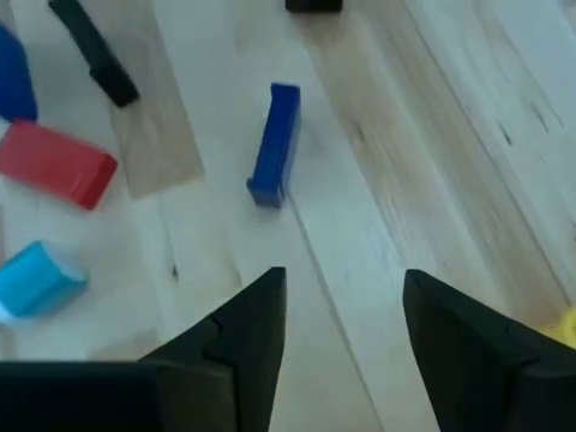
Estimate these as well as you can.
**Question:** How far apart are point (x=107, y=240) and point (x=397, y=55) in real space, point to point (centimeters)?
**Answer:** 21.4 cm.

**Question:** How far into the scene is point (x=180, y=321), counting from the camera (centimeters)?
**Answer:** 21.5 cm.

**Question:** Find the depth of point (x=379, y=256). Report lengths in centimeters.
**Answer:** 21.9 cm.

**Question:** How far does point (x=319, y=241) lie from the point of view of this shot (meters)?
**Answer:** 0.223 m.

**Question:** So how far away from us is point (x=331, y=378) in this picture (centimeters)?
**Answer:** 20.2 cm.

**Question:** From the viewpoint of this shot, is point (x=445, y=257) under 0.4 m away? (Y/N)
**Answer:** Y.

